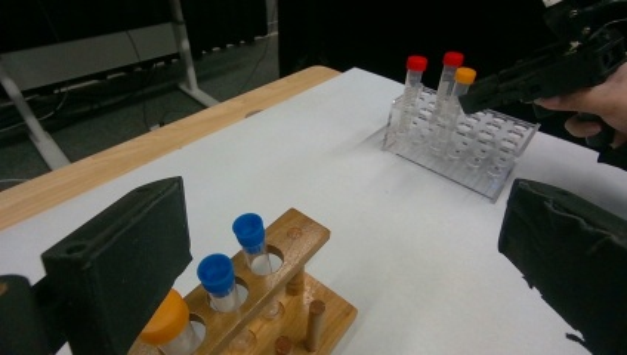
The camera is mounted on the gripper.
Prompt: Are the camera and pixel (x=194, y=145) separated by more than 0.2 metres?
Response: Yes.

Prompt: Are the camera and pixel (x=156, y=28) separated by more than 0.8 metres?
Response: Yes.

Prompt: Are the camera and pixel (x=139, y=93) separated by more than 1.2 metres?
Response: Yes.

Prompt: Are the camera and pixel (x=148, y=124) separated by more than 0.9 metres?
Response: Yes.

